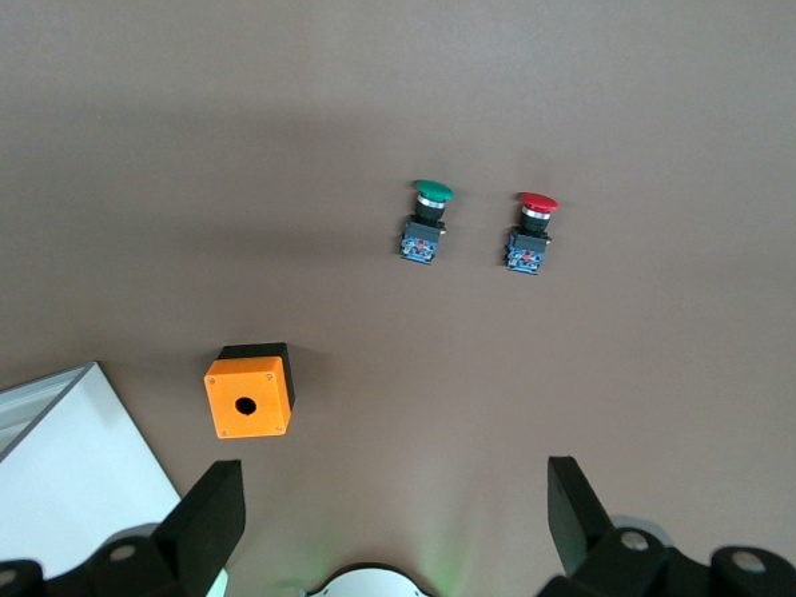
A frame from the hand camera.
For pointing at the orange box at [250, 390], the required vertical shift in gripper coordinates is down.
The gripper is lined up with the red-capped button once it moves 4.9 in right and 3.7 in up.
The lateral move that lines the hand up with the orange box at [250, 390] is 6.7 in left.
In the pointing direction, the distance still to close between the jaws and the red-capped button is 14.4 in.
